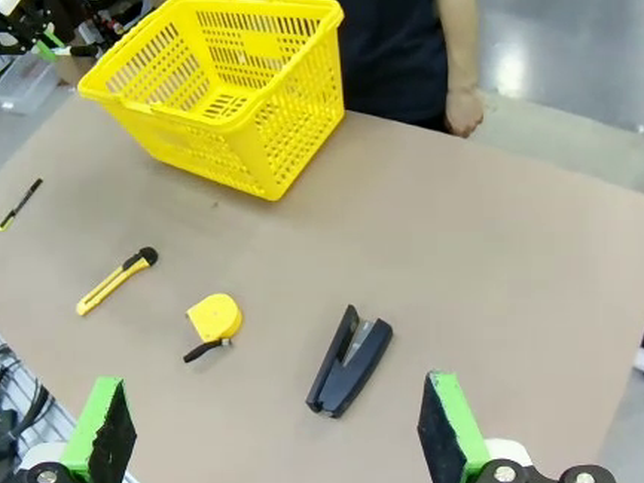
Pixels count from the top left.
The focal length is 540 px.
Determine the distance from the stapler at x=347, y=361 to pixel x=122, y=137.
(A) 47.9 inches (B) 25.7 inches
(B) 25.7 inches

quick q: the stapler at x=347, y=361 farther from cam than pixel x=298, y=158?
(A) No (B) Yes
(A) No

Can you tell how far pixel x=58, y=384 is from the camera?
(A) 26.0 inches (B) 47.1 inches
(A) 26.0 inches

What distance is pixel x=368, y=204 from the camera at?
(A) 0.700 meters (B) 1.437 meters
(A) 0.700 meters

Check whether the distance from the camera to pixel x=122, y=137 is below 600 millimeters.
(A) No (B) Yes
(A) No

